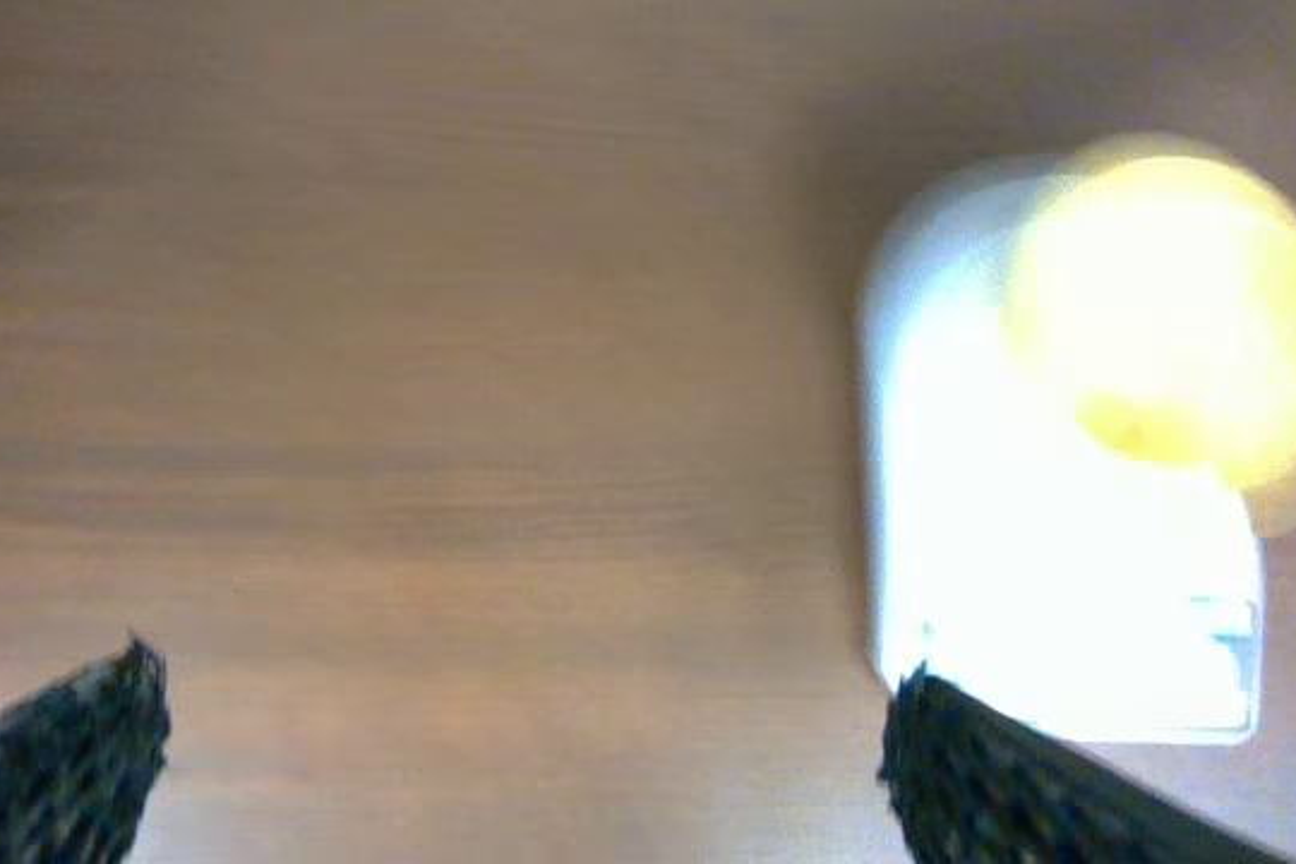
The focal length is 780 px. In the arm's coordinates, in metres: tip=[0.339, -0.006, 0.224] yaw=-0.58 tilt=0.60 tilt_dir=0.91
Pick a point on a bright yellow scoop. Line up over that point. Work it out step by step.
Bright yellow scoop: pixel (1153, 320)
Going straight down, the gripper lands at: (502, 590)
Error right in the picture ≈ 0.264 m
Error up in the picture ≈ 0.113 m
Picture right, in the arm's axes = (cos(yaw), sin(yaw)) = (cos(-0.58), sin(-0.58)) = (0.836, -0.548)
Picture up, in the arm's axes = (-sin(yaw), cos(yaw)) = (0.548, 0.836)
Move = error right · picture right + error up · picture up = 0.264 · (0.836, -0.548) + 0.113 · (0.548, 0.836) = (0.283, -0.050) m
New position = tip + move = (0.339, -0.006) + (0.283, -0.050) = (0.622, -0.056) m
Distance to move = √(0.283² + (-0.050)²) = 0.287 m
Already lined up (within 0.02 m)? 0.287 ≥ 0.02, so no
